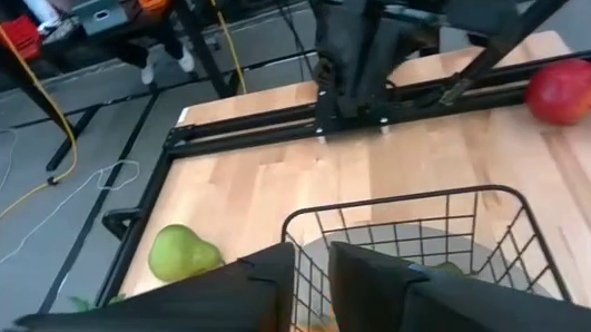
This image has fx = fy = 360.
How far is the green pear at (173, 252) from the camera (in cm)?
51.3
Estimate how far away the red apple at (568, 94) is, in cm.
47.8
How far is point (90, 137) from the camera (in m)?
3.539
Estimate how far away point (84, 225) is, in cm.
256.3
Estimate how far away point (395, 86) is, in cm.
65.5
